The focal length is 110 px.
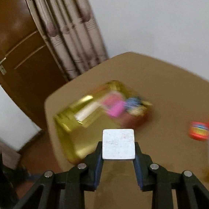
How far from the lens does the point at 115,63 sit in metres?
0.583

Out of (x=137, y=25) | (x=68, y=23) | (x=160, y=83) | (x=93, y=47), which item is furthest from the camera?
(x=93, y=47)

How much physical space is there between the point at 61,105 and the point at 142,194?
43.7 cm

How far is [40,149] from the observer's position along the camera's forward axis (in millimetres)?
1134

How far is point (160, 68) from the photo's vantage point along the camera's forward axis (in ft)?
1.489

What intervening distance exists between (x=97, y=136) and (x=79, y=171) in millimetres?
242

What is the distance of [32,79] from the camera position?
2.692ft

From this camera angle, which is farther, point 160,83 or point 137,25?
point 137,25

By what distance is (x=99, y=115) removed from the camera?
1.156ft

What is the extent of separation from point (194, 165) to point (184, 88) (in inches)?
10.85

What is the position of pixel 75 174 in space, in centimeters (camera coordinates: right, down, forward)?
(-2.1, 4.5, 6.2)

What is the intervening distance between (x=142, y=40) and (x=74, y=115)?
0.546 m

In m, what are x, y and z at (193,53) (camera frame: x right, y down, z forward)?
(0.368, -0.233, 0.338)

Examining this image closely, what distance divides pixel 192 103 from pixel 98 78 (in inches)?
15.77

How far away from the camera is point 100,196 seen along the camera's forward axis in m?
0.190

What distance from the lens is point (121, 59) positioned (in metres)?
0.601

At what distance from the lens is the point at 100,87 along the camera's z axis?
385 millimetres

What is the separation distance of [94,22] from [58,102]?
0.701m

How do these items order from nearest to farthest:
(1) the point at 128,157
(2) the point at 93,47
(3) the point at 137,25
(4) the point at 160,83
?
(1) the point at 128,157
(4) the point at 160,83
(3) the point at 137,25
(2) the point at 93,47

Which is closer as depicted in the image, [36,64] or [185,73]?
[185,73]

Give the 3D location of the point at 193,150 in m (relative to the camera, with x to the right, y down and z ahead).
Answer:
(0.215, 0.110, 0.197)

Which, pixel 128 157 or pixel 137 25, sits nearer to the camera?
pixel 128 157

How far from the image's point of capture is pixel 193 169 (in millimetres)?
165
